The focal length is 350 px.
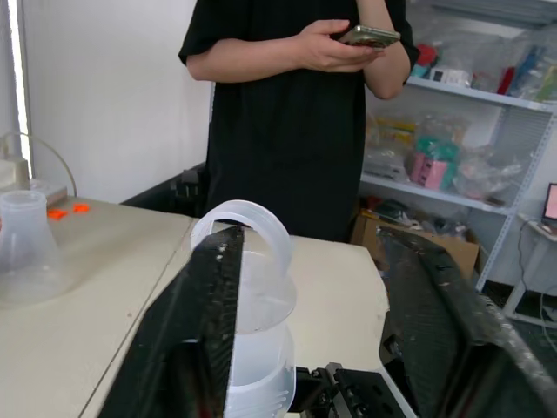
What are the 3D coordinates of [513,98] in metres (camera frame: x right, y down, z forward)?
(0.967, -0.473, 1.405)

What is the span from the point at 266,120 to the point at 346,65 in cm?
20.9

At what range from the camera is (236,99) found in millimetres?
748

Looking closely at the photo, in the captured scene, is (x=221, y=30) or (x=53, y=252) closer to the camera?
(x=53, y=252)

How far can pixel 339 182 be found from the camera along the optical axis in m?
0.84

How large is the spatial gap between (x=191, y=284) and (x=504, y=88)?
6.096 feet

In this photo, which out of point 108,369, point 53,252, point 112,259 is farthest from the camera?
point 112,259

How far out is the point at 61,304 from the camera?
423mm

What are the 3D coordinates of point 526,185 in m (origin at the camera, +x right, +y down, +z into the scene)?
(1.058, -0.114, 1.458)

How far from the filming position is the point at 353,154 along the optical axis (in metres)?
0.84

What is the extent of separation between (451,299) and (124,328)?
0.43m

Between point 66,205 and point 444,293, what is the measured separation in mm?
747

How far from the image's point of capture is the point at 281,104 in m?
0.73

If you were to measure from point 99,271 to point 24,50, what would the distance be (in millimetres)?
692

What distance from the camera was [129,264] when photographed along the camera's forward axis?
0.53 m

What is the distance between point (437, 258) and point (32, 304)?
488 mm

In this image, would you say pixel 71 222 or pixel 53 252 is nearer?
pixel 53 252

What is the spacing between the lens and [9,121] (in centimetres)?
85.7

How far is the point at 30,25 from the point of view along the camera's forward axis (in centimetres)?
82.7

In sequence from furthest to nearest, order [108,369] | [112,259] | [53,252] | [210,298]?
[112,259]
[53,252]
[108,369]
[210,298]

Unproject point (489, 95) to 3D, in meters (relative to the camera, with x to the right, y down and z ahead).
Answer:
(0.873, -0.489, 1.413)

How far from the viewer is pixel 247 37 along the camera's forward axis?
0.70 metres

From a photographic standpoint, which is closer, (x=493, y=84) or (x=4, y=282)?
(x=4, y=282)
